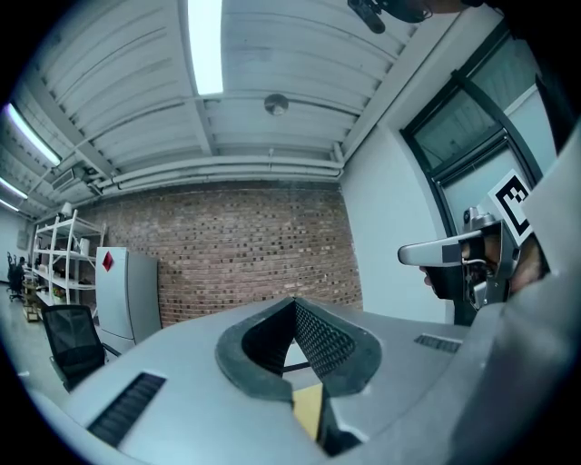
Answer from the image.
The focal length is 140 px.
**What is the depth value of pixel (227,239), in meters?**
I'd say 1.503 m.

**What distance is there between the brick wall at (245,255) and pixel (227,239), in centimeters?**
They're about 28.8 cm apart.

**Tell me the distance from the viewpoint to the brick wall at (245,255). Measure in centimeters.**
150.2 cm from the camera.

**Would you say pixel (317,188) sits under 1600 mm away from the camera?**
No

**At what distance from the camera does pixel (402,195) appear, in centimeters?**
It's 107.9 cm away.

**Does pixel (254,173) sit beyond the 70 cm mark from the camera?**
Yes

